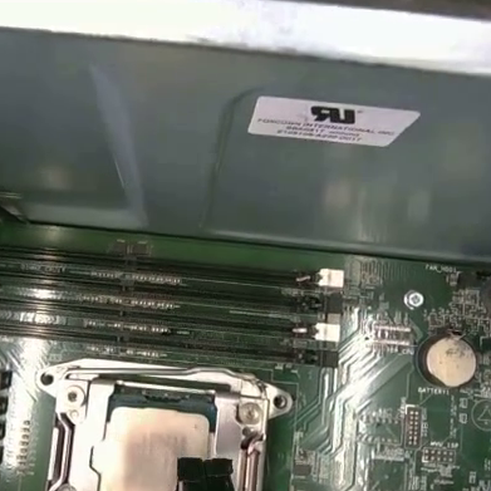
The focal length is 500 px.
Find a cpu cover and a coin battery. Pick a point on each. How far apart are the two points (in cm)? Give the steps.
Cpu cover: pixel (151, 382), depth ~ 19.8 cm
Coin battery: pixel (446, 357), depth ~ 19.7 cm
Gap across the image ~ 11.8 cm
Depth gap = 19.8 - 19.7 = 0.1 cm
Distance = sqrt(gap across the image**2 + depth gap**2) = sqrt(11.8**2 + 0.1**2) = 11.8 cm
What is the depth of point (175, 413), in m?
0.19
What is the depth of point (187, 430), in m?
0.19
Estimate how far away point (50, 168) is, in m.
0.15
